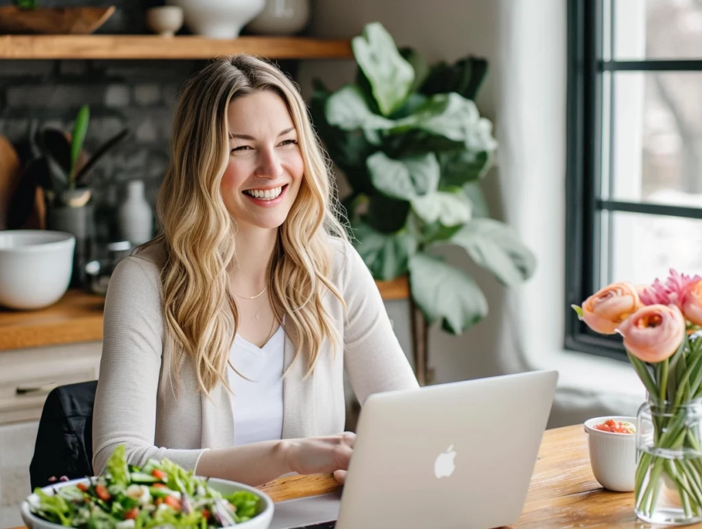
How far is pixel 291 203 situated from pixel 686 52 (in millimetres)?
1464

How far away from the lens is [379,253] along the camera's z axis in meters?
2.93

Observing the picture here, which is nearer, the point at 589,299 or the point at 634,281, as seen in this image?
the point at 589,299

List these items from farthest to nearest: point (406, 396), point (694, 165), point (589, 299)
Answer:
1. point (694, 165)
2. point (589, 299)
3. point (406, 396)

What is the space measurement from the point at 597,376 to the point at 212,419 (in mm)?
1484

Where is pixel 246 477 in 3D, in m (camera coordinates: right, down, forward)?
(-0.17, 0.35, 1.59)

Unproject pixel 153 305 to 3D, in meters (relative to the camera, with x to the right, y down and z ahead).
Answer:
(-0.37, 0.08, 1.86)

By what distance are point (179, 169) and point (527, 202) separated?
1480mm

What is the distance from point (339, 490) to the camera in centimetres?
160

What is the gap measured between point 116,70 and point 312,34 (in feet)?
2.63

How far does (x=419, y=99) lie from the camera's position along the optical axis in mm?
3104

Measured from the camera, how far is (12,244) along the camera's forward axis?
9.98ft

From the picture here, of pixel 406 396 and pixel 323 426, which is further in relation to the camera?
pixel 323 426

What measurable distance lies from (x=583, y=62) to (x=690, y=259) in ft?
2.29

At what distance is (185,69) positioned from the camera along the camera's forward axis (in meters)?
3.61

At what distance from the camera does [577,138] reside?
10.2 ft

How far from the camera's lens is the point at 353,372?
6.80 ft

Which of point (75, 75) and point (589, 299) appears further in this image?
point (75, 75)

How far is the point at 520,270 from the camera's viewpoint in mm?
2969

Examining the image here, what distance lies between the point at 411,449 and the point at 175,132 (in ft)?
3.08

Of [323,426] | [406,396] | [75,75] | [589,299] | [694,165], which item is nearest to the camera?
[406,396]

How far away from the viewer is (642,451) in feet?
4.84

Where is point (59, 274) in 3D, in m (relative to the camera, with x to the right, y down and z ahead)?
(-0.87, 0.03, 2.92)
